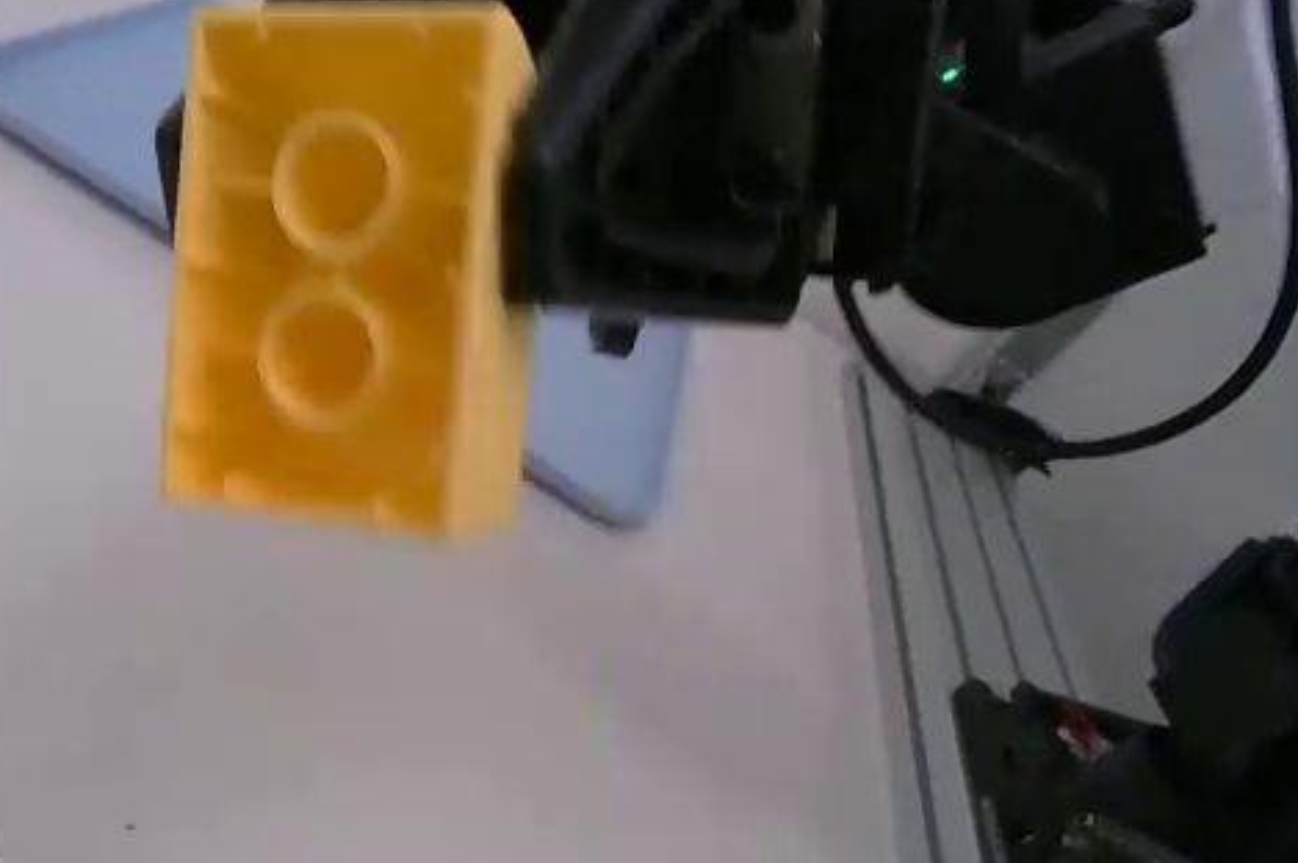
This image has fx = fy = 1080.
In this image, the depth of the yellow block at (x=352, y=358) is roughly 10.1cm.
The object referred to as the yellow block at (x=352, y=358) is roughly 4.7cm long.
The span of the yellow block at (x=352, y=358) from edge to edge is 3.1cm.
